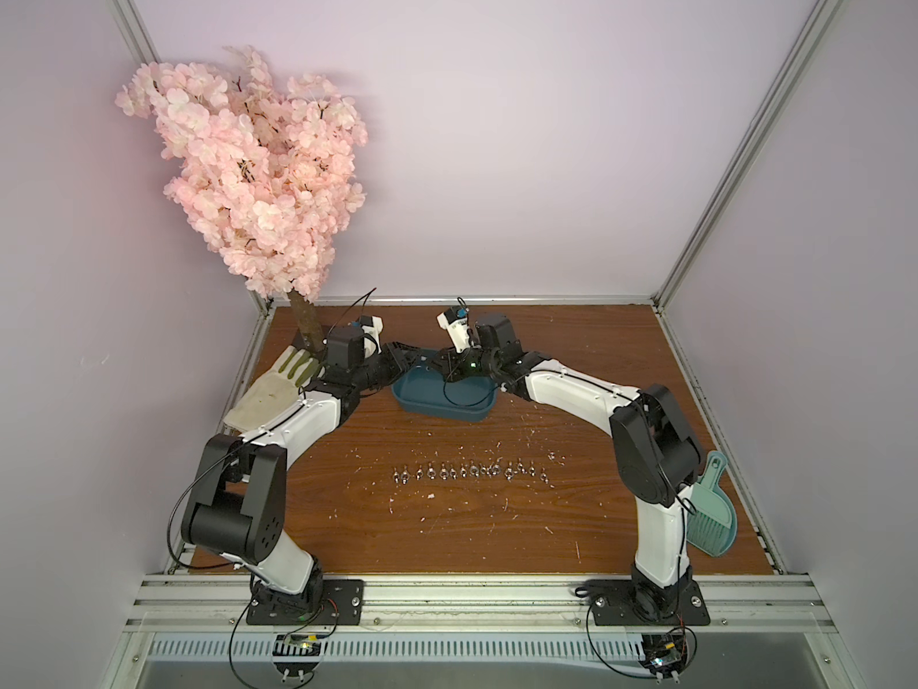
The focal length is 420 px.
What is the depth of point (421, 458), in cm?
92.9
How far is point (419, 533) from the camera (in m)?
0.827
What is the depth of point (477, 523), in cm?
84.1
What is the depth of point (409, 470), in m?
0.905
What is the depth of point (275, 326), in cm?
120.0
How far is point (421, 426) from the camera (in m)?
0.978
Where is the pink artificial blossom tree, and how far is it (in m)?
(270, 180), 0.730 m
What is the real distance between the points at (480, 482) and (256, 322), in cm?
81.6
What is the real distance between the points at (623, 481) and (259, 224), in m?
0.638
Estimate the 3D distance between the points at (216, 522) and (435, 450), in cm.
53.9
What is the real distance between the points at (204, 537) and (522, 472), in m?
0.618
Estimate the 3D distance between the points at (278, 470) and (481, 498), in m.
0.519
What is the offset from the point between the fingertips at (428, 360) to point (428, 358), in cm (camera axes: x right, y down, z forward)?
0.1, -0.4, -1.0
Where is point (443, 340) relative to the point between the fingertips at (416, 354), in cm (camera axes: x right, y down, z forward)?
5.6, -2.9, -5.0
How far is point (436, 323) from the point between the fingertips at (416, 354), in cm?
8.6
